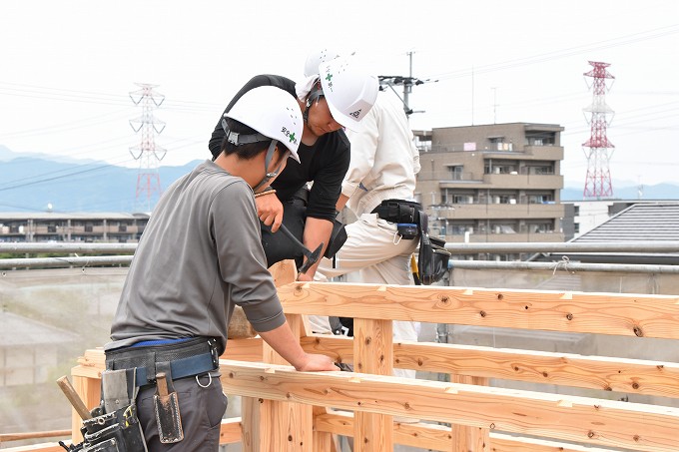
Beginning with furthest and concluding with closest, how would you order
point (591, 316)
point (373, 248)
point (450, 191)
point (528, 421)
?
point (450, 191), point (373, 248), point (591, 316), point (528, 421)

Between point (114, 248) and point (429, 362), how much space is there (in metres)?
3.11

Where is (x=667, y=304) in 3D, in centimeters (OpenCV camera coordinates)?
(135, 32, 335)

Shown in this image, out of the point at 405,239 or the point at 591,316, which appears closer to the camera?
the point at 591,316

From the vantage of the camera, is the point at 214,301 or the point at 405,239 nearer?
the point at 214,301

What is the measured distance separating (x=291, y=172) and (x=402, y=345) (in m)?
1.16

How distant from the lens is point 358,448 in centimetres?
391

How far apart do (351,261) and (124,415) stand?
2.95 m

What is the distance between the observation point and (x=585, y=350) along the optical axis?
636cm

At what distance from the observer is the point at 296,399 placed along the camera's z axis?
126 inches

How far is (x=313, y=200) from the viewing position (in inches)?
170

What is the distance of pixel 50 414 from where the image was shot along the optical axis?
6309mm

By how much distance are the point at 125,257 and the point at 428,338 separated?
269 cm

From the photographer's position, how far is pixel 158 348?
271cm

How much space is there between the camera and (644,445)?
8.30 feet

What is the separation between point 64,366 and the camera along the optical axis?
6.36 m

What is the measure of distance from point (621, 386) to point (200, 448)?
7.39 ft

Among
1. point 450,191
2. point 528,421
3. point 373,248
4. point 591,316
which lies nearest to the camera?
point 528,421

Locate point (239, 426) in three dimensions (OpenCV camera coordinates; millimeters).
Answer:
(-611, 1222, 4961)

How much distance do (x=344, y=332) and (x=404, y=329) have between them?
763 millimetres

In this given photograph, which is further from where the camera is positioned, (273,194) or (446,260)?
(446,260)

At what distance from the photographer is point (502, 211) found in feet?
237

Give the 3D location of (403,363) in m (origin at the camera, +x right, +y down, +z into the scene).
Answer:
(0.36, 0.77, 4.56)
